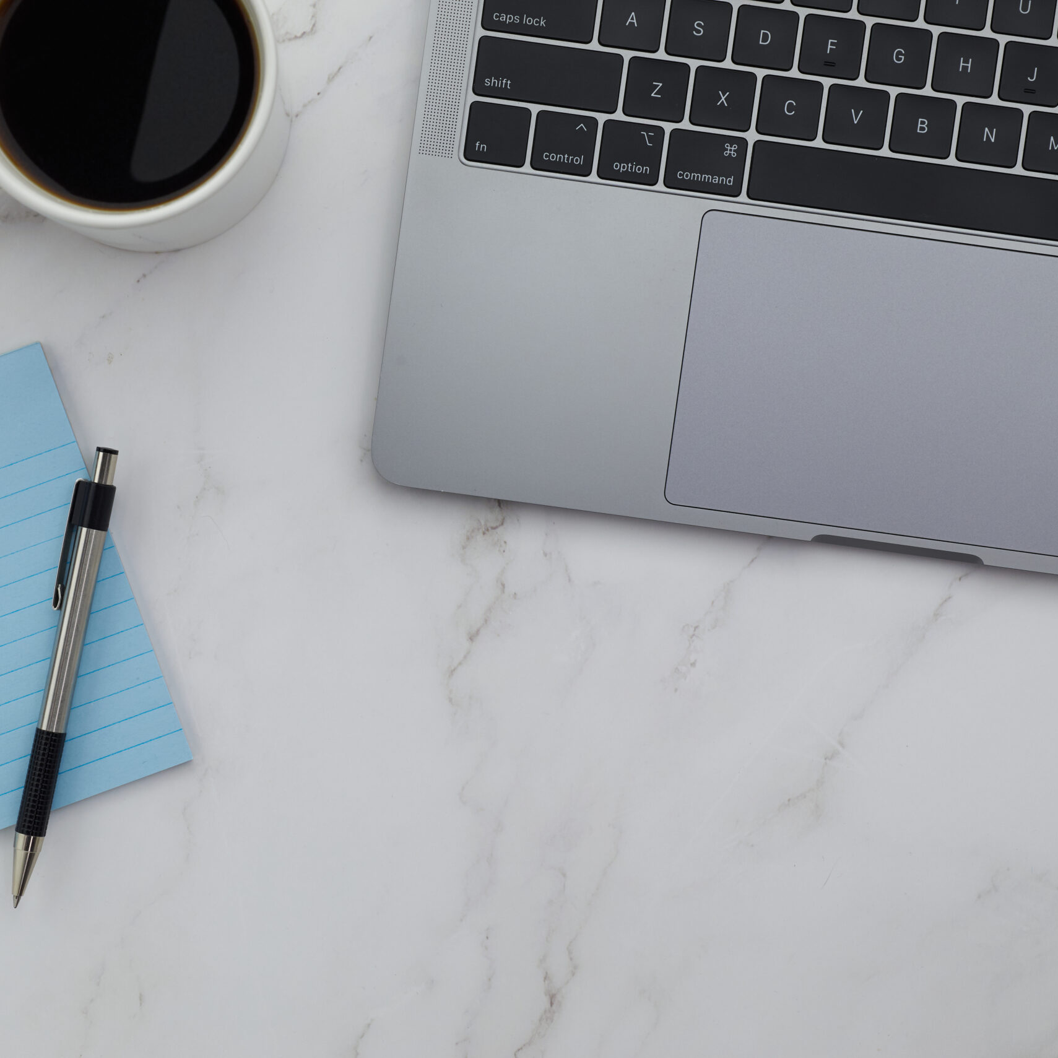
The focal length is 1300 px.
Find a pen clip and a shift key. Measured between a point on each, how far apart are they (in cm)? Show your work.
Pen clip: pixel (70, 537), depth ≈ 38.2 cm
Shift key: pixel (549, 75), depth ≈ 36.5 cm
Offset in the image plane ≈ 19.1 cm
Depth offset = 38.2 - 36.5 = 1.7 cm
Distance = √(offset in the image plane² + depth offset²) = √(19.1² + 1.7²) = 19.2 cm
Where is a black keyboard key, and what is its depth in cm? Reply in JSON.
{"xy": [915, 189], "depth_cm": 36.6}
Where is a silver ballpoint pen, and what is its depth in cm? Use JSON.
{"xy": [64, 661], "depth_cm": 38.2}
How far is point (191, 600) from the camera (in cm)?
39.7
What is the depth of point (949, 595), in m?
0.395
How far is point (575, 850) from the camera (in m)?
0.397
